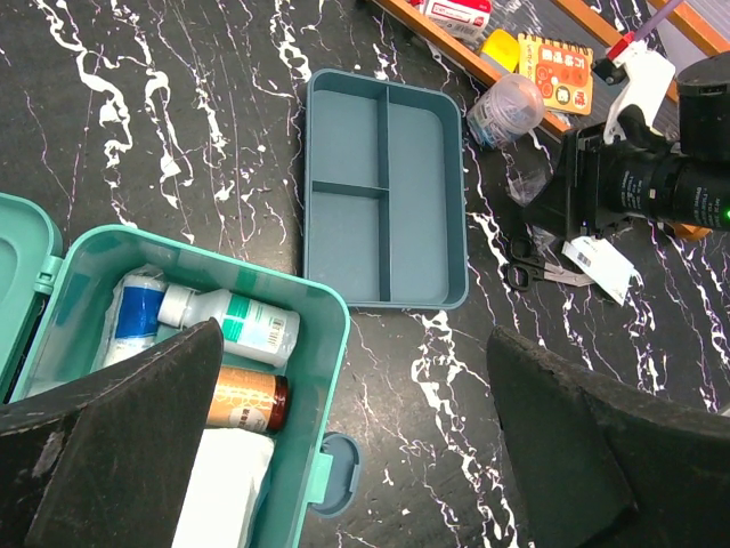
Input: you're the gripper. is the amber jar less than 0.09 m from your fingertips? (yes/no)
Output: No.
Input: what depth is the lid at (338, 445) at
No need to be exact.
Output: 0.28 m.
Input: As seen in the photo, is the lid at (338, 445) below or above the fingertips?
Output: Below.
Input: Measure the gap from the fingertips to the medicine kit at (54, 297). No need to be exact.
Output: 0.16 m.
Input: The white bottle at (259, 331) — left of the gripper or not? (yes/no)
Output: Yes.
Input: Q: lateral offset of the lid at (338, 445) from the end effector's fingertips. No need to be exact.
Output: Left 0.01 m.
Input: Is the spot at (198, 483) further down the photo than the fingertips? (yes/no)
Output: Yes.
